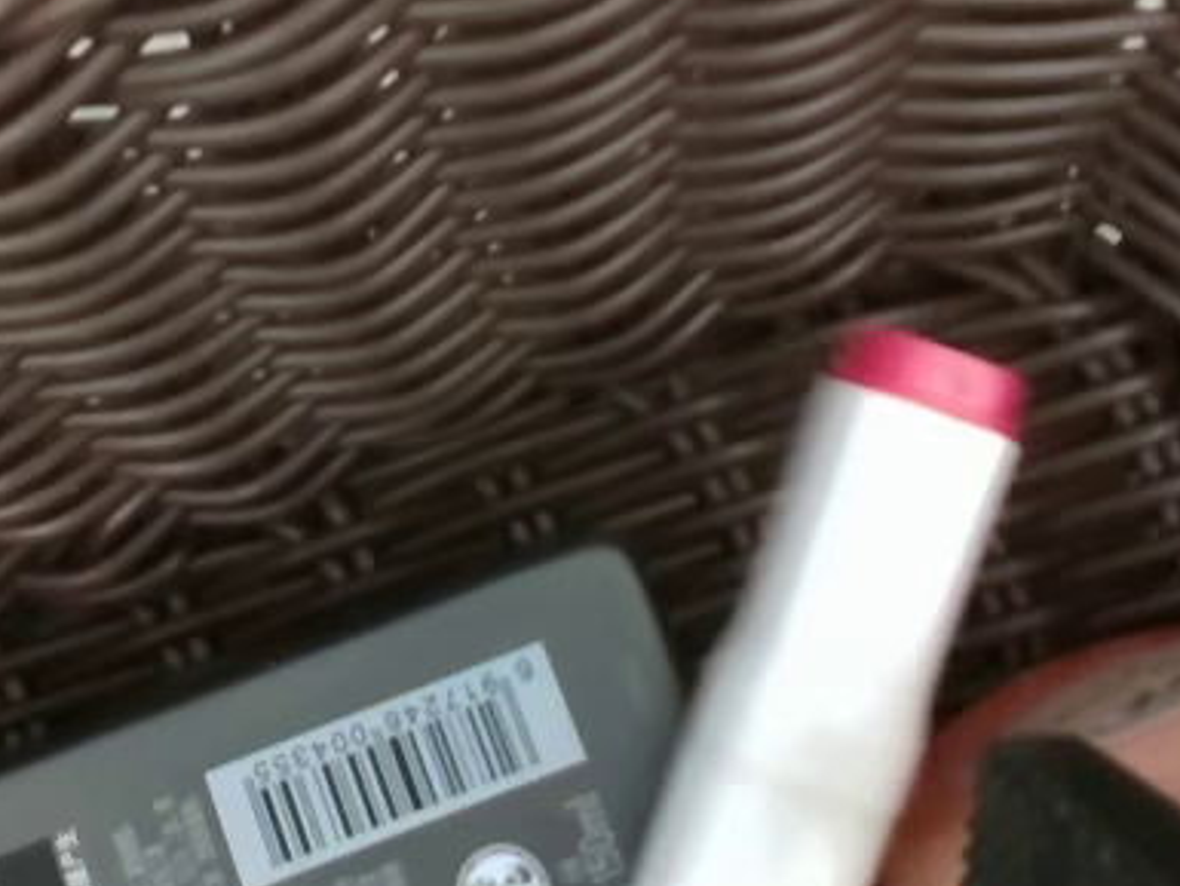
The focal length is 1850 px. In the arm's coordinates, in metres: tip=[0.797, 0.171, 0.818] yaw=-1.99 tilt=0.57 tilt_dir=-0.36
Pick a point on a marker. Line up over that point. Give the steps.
Marker: at (789, 746)
Spot straight below the gripper: (446, 772)
Offset right in the image ≈ 0.028 m
Offset up in the image ≈ 0.003 m
Image right, in the arm's axes = (cos(yaw), sin(yaw)) = (cos(-1.99), sin(-1.99)) = (-0.407, -0.913)
Image up, in the arm's axes = (-sin(yaw), cos(yaw)) = (0.913, -0.407)
Move = offset right × image right + offset up × image up = 0.028 × (-0.407, -0.913) + 0.003 × (0.913, -0.407) = (-0.009, -0.027) m
New position = tip + move = (0.797, 0.171) + (-0.009, -0.027) = (0.788, 0.144) m
Distance to move = √((-0.009)² + (-0.027)²) = 0.028 m
Lined up before the move (within 0.02 m)? 0.028 ≥ 0.02, so no
